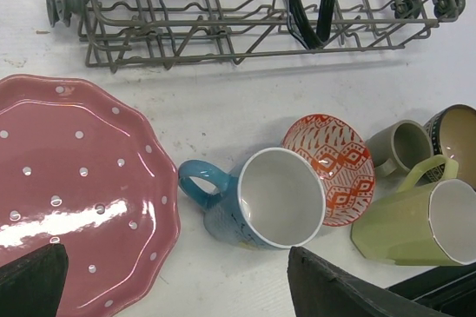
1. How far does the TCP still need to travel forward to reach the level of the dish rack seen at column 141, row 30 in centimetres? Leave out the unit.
30
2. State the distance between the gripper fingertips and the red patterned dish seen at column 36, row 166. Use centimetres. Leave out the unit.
19
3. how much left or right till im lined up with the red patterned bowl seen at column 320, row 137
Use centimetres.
right 15
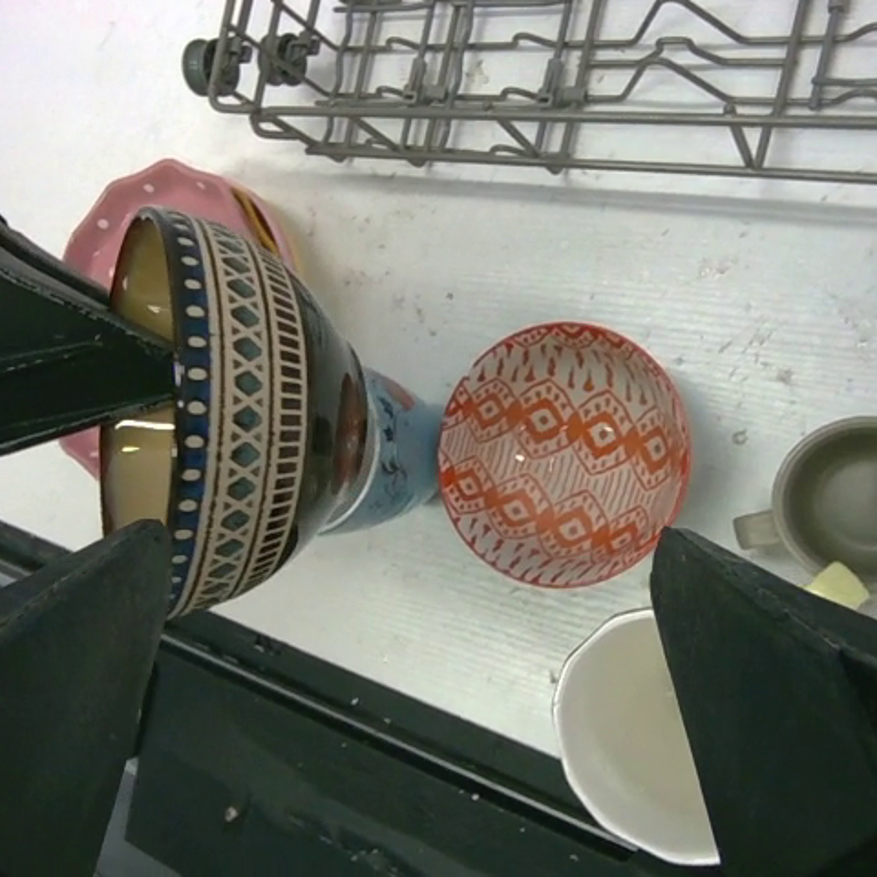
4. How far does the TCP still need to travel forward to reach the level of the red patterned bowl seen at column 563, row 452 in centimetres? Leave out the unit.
17
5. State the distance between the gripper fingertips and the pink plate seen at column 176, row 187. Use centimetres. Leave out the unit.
40
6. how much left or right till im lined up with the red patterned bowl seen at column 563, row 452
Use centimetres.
right 7
